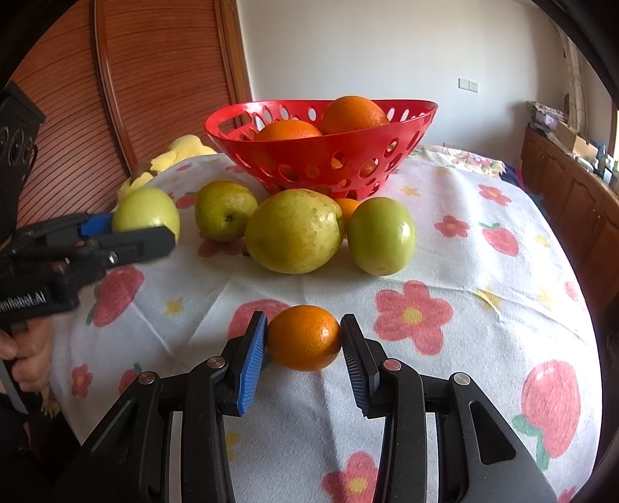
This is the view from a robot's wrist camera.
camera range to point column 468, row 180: 26.3 cm
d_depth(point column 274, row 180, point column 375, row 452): 11.7 cm
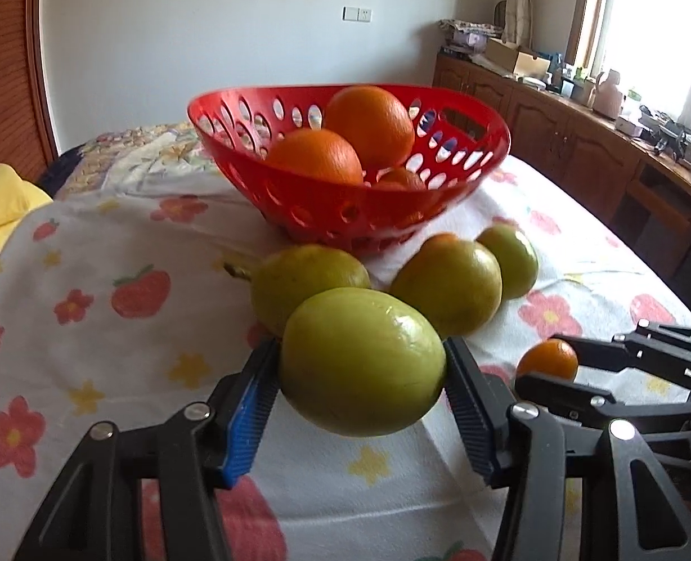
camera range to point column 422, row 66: 192.4 cm
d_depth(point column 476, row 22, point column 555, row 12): 49.8 cm
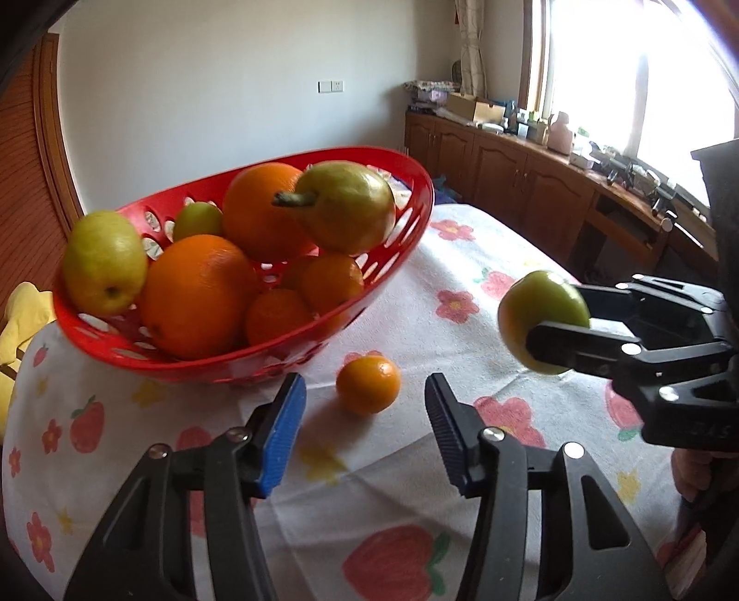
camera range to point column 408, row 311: 21.8 cm
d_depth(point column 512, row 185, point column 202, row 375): 113.5 cm
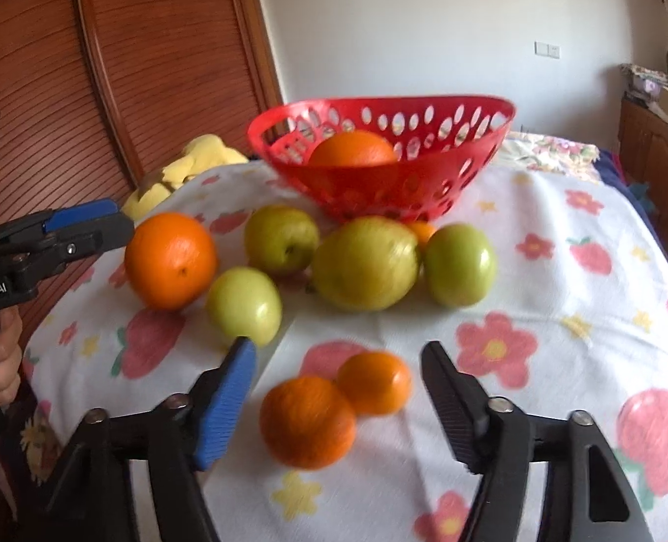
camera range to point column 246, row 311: 17.0 cm
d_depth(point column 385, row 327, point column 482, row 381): 4.2 cm
